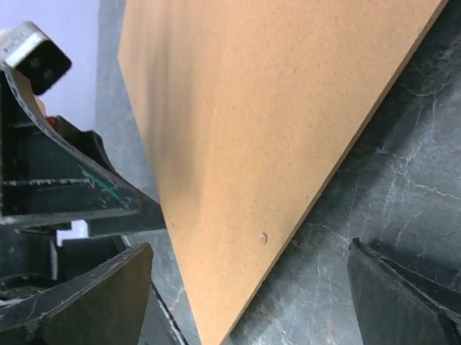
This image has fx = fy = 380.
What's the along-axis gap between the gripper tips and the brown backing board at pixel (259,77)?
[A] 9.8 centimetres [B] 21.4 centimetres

[A] 9.8 centimetres

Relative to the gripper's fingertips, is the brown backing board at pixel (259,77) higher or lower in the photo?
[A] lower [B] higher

[B] higher

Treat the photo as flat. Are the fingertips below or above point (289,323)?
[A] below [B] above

[B] above

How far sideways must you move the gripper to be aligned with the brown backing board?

0.5 centimetres to the right

